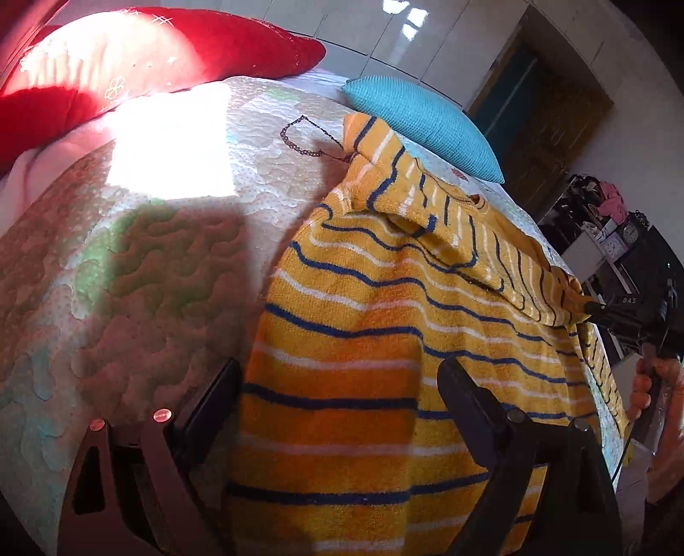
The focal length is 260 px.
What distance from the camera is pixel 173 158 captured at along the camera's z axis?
17.7cm

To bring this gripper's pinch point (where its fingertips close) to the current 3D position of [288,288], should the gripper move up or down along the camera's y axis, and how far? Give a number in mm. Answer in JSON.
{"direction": "up", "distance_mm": 33}

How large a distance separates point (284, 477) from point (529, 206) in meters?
2.978

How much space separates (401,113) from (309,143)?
29.3cm

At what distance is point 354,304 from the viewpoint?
0.482ft

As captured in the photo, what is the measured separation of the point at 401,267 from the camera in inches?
6.87

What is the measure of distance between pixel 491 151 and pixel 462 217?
0.465 meters

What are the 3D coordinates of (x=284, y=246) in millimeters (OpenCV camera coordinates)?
(-36, -26, 166)

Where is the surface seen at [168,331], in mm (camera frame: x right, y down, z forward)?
(-79, 21, 102)

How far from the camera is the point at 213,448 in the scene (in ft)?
0.268

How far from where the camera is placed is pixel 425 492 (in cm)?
9.2

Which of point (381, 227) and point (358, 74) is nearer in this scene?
point (381, 227)

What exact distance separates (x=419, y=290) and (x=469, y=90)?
7.493 feet

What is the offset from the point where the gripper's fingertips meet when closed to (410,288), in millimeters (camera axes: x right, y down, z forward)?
(45, -34, 30)

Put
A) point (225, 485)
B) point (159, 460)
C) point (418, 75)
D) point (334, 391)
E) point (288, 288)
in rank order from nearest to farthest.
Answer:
point (159, 460), point (225, 485), point (334, 391), point (288, 288), point (418, 75)

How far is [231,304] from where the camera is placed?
126 millimetres

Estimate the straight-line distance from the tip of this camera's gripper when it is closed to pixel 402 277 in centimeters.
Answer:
6.9

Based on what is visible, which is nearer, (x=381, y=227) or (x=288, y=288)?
(x=288, y=288)

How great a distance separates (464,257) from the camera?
19.8 cm

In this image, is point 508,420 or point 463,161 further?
point 463,161

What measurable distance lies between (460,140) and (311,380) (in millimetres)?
597

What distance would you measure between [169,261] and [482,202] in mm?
425

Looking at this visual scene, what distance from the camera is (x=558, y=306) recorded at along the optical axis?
250mm

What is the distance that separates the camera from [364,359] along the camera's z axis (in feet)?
0.395

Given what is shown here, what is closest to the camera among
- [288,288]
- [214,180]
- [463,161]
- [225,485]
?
[225,485]

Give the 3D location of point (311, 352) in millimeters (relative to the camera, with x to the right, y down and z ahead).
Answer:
(-13, 31, 120)

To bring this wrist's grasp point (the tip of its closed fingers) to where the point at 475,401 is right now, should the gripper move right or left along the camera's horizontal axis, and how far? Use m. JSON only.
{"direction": "right", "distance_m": 0.049}
